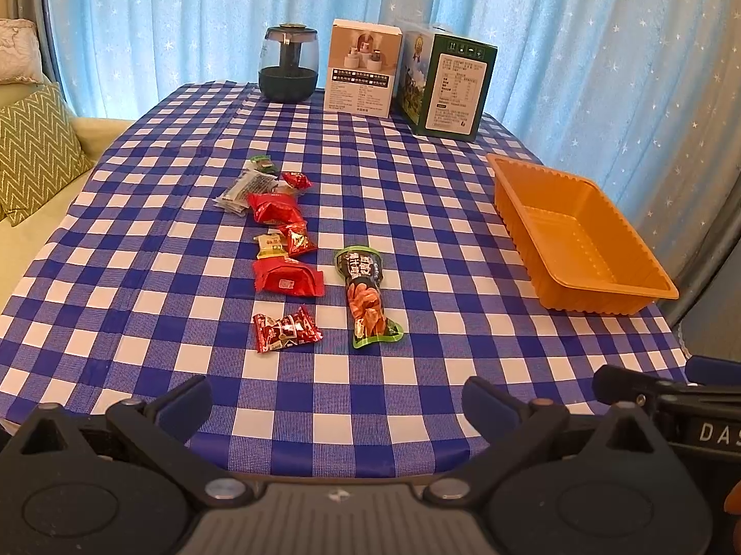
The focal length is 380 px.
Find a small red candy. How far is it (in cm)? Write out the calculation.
Location: (285, 330)
Edge pixels: (255, 334), (315, 324)
Apparent size = √((315 − 255)² + (334 − 324)²) = 61 px
True size ≈ 5.1 cm
Depth = focal length × true size ÷ apparent size = 380 × 5.1 ÷ 61 = 31.8 cm
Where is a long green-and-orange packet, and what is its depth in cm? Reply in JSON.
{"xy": [367, 298], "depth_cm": 33.2}
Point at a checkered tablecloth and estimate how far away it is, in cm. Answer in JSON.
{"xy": [400, 208], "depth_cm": 48.9}
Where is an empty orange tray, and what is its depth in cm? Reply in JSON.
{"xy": [651, 270], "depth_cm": 37.4}
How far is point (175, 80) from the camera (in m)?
1.043
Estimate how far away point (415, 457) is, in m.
0.249
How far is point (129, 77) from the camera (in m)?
1.068
